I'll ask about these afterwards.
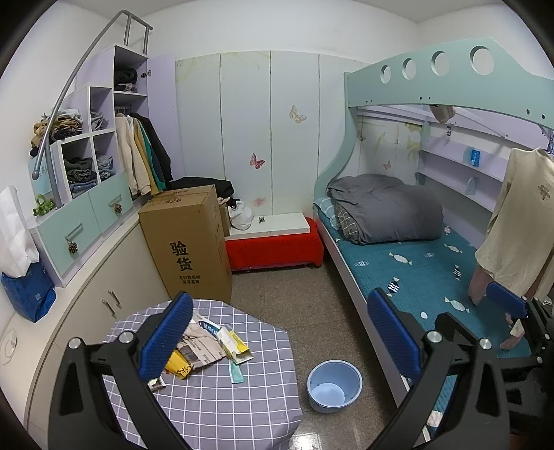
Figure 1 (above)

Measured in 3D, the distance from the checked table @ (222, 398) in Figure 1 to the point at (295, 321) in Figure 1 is 1.06m.
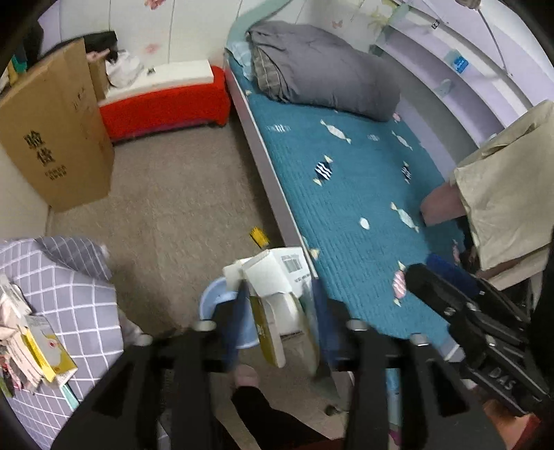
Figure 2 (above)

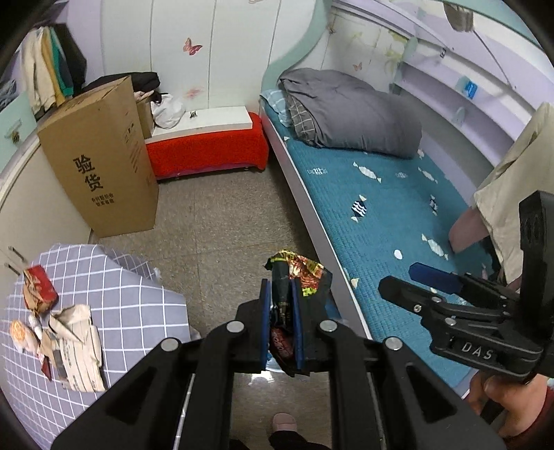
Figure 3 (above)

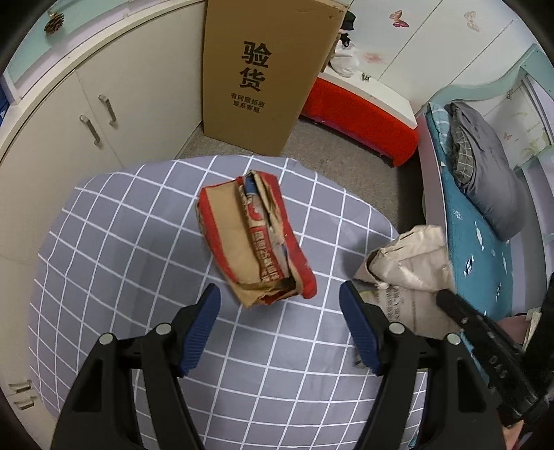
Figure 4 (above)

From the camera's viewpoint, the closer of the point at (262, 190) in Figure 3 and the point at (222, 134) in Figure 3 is the point at (222, 134) in Figure 3.
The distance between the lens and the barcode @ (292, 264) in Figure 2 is 0.13m.
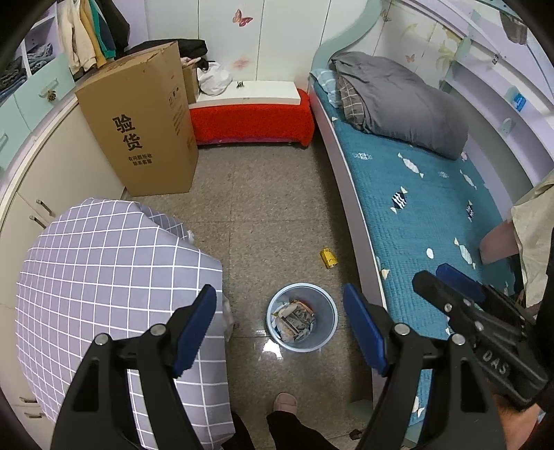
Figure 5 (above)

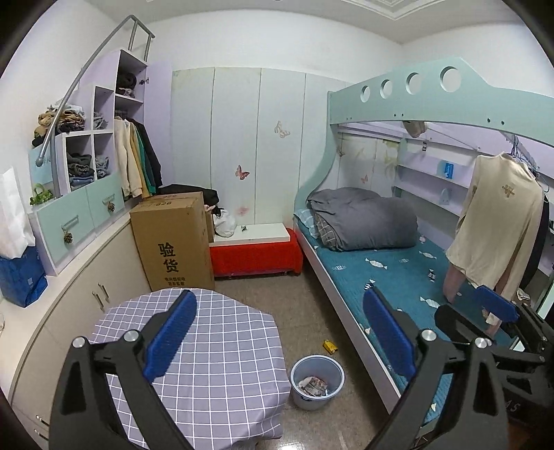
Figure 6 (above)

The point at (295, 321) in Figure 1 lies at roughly 1.36m from the camera.
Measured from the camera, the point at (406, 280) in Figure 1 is 1.03m away.
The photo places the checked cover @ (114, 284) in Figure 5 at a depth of 0.25m.
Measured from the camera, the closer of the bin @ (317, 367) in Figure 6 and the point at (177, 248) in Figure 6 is the bin @ (317, 367) in Figure 6.
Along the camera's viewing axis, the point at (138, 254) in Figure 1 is 1.06m out.
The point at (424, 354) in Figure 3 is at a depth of 0.49m.
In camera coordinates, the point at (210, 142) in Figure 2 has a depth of 1.20m.
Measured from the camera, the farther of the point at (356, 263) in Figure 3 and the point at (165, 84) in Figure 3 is the point at (165, 84) in Figure 3.
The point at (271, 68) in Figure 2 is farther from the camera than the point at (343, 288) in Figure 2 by 0.15m.
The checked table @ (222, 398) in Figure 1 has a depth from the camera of 0.36m.
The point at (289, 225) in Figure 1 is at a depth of 1.74m.
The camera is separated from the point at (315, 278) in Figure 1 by 1.73m.
